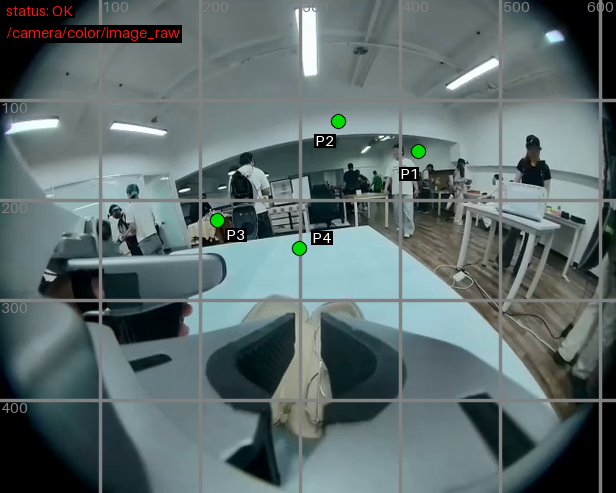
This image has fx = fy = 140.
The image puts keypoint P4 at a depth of 1.7 ft.
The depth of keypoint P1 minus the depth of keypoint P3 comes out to 3.3 ft.
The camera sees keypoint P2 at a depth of 8.3 ft.
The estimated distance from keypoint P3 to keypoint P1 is 20.1 ft.
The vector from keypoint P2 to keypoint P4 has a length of 11.2 ft.
